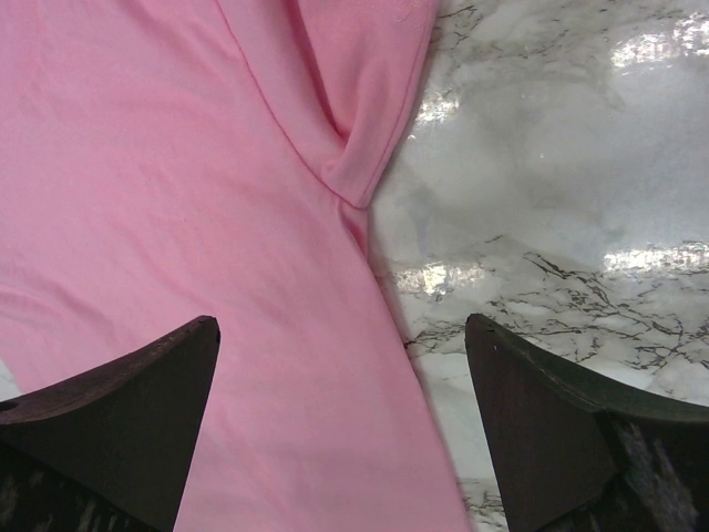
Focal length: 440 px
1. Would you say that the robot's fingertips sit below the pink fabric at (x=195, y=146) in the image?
yes
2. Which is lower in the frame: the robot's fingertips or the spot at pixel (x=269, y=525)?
the spot at pixel (x=269, y=525)
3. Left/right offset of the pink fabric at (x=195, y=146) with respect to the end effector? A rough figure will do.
3 inches left
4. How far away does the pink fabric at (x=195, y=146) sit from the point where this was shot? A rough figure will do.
roughly 10 inches
